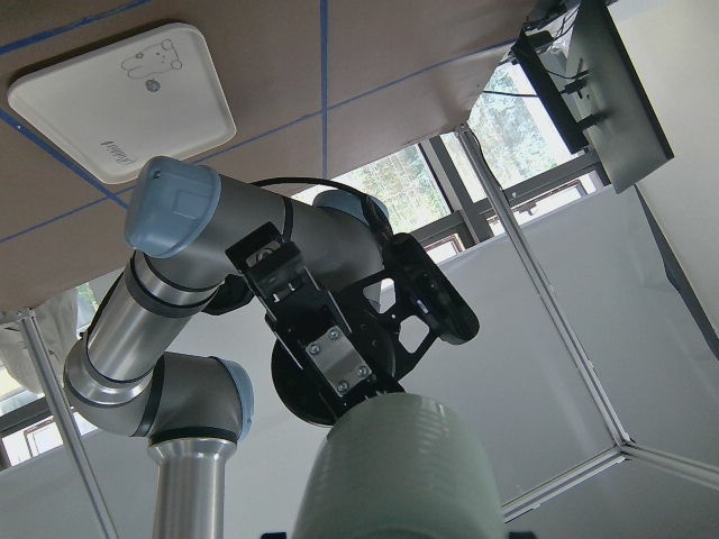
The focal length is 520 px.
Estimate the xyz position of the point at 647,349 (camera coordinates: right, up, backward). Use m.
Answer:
(1.406, -0.381, -2.542)

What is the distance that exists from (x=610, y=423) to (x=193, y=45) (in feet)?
3.945

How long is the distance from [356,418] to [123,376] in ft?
1.338

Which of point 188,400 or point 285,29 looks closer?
point 188,400

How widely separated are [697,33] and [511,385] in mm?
1619

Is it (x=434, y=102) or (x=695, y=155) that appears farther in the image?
(x=695, y=155)

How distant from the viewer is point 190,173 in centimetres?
39.2

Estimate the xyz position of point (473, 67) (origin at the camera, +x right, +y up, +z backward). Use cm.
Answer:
(22.6, 40.5, -103.6)

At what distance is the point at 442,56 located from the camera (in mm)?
929

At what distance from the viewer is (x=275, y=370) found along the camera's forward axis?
1.036 feet

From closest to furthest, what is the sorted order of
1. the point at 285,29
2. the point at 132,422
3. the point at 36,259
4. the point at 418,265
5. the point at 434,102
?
the point at 418,265 → the point at 132,422 → the point at 285,29 → the point at 36,259 → the point at 434,102

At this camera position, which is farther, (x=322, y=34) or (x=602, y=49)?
(x=602, y=49)

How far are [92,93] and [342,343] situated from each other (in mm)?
523

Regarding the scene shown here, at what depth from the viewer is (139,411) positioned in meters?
0.585

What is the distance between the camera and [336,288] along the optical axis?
44.1 centimetres

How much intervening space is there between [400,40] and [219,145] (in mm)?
334

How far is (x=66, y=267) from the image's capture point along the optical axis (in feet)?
3.592

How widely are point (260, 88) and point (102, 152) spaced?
0.242 metres

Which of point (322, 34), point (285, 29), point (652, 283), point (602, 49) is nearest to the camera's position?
point (285, 29)

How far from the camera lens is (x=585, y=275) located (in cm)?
255.0

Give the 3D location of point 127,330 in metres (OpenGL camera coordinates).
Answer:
(-0.208, -0.053, -0.467)

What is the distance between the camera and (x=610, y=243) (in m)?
2.579

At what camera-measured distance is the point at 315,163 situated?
1.157 m
